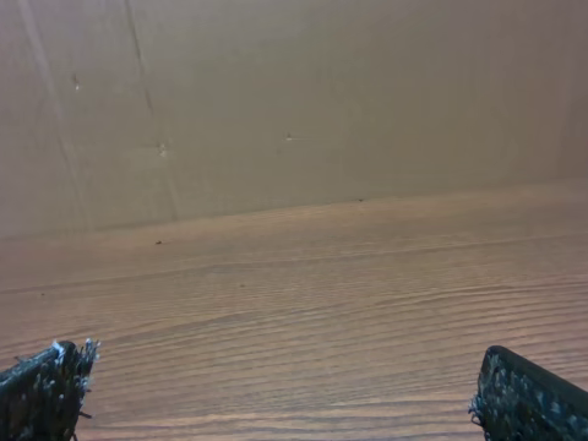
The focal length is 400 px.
The brown cardboard wall near (x=292, y=99) lies at roughly 57.4 cm from the camera.
The surface at (x=526, y=169) appears at a camera distance of 62.7 cm.
Measured point to point, the brown cardboard wall near (x=292, y=99) and the surface at (x=196, y=124) are 14.5 cm apart.
From the viewpoint, the surface at (x=293, y=63) is farther than the surface at (x=34, y=320) by approximately 11.9 cm.
The distance of the surface at (x=146, y=59) from the surface at (x=293, y=63) is about 20.5 cm.
Going straight from the surface at (x=260, y=337) to the surface at (x=450, y=287) covers 20.0 cm.
